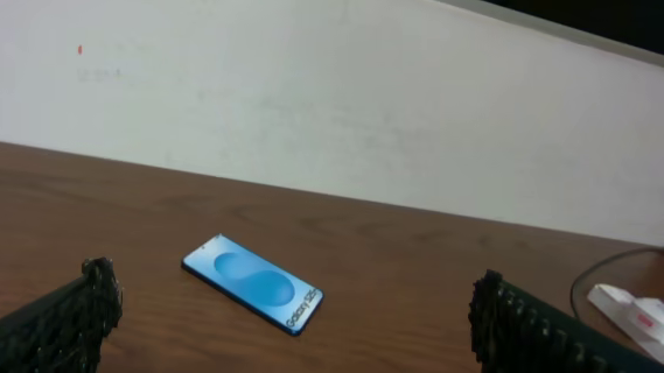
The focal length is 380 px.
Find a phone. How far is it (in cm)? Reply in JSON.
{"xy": [281, 297], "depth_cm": 41.1}
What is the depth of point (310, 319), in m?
0.405
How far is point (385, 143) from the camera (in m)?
0.654
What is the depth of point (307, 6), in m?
0.543
